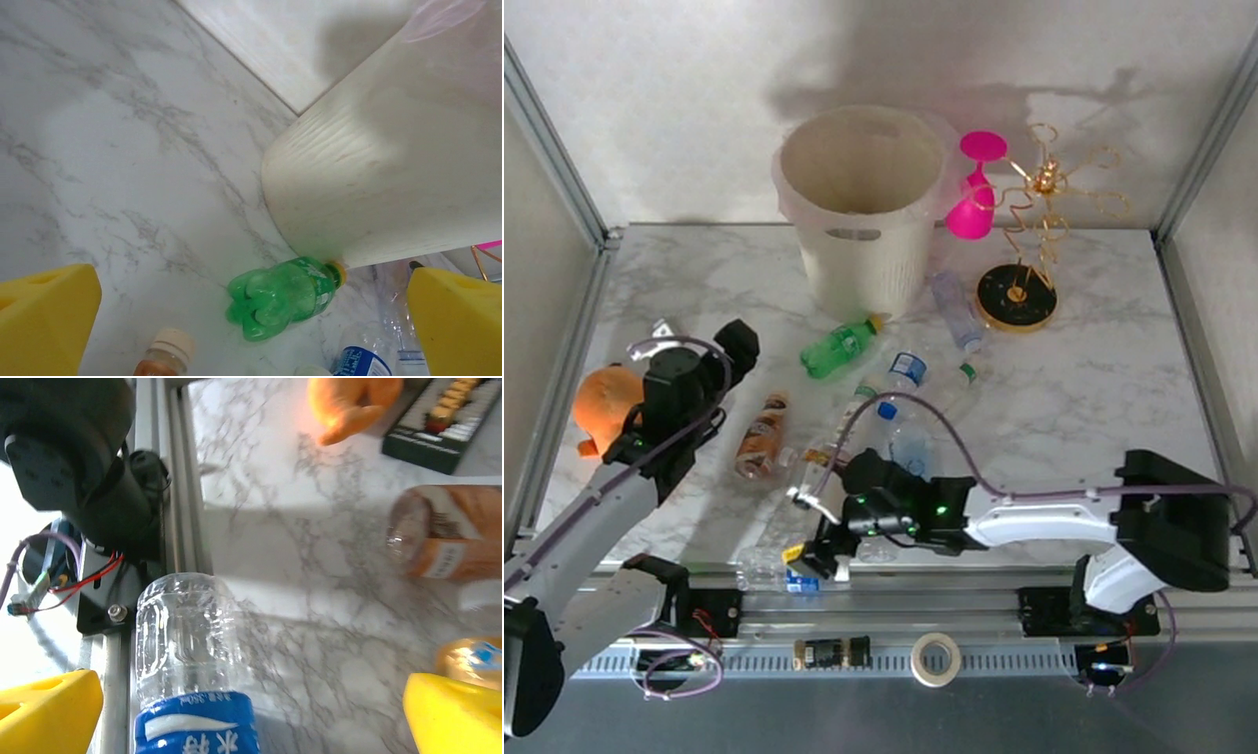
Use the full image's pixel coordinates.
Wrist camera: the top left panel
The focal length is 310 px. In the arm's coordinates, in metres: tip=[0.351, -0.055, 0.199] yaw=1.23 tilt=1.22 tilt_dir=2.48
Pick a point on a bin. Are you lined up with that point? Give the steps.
Bin: at (376, 180)
Spot straight below the gripper: (82, 338)
Gap right in the image ~ 0.180 m
Gap up in the image ~ 0.137 m
Image right, in the arm's axes = (cos(yaw), sin(yaw)) = (cos(1.23), sin(1.23)) = (0.334, 0.942)
Image up, in the arm's axes = (-sin(yaw), cos(yaw)) = (-0.942, 0.334)
Move = gap right * image right + gap up * image up = 0.180 * (0.334, 0.942) + 0.137 * (-0.942, 0.334) = (-0.069, 0.215) m
Goal = tip + move = (0.351, -0.055) + (-0.069, 0.215) = (0.282, 0.160) m
Distance to move = sqrt((-0.069)**2 + 0.215**2) = 0.226 m
Lined up (within 0.02 m)? 0.226 >= 0.02, so no
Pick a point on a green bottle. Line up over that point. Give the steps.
Green bottle: at (284, 298)
Spot straight below the gripper: (82, 338)
Gap right in the image ~ 0.143 m
Gap up in the image ~ 0.041 m
Image right, in the arm's axes = (cos(yaw), sin(yaw)) = (cos(1.23), sin(1.23)) = (0.334, 0.942)
Image up, in the arm's axes = (-sin(yaw), cos(yaw)) = (-0.942, 0.334)
Move = gap right * image right + gap up * image up = 0.143 * (0.334, 0.942) + 0.041 * (-0.942, 0.334) = (0.009, 0.148) m
Goal = tip + move = (0.351, -0.055) + (0.009, 0.148) = (0.360, 0.093) m
Distance to move = sqrt(0.009**2 + 0.148**2) = 0.148 m
Lined up before the move (within 0.02 m)? 0.148 >= 0.02, so no
